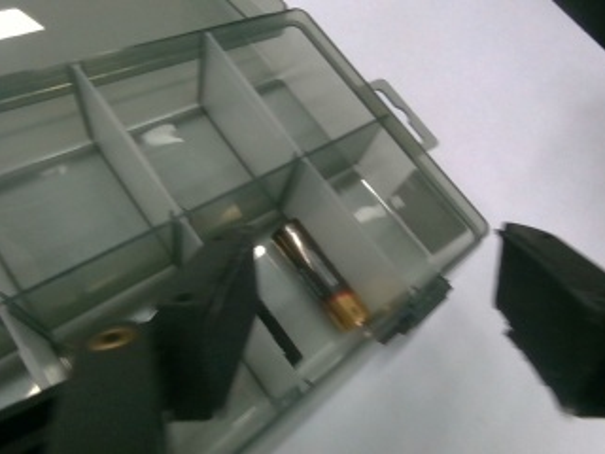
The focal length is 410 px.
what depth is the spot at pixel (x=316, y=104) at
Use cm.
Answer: 20.5 centimeters.
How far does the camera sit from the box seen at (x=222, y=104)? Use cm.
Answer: 17.7 centimeters.
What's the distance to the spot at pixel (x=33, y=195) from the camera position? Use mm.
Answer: 159 millimeters.
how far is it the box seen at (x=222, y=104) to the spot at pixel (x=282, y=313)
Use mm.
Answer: 91 millimeters.
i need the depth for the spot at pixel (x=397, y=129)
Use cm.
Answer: 17.3 centimeters.
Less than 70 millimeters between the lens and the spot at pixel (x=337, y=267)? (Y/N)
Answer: N.
